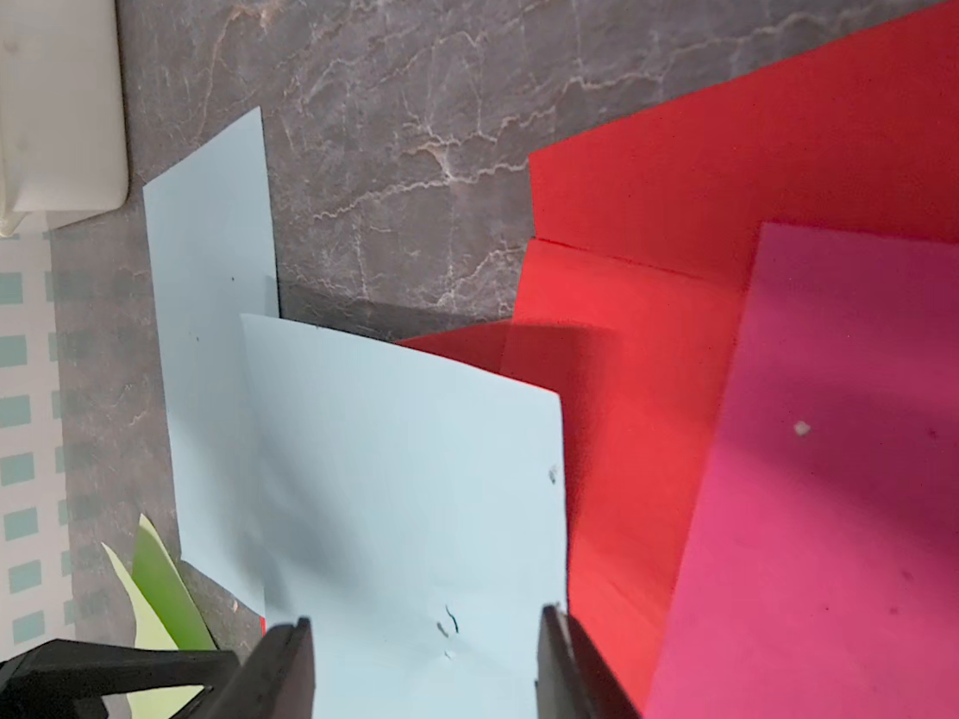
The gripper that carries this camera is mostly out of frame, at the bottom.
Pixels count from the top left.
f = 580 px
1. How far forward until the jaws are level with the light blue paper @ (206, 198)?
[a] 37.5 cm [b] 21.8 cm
[b]
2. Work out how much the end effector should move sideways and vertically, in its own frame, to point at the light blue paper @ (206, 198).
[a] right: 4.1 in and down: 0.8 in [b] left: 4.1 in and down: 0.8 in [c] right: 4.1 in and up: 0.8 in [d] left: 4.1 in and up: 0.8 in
[d]
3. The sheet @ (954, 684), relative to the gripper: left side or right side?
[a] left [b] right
[b]
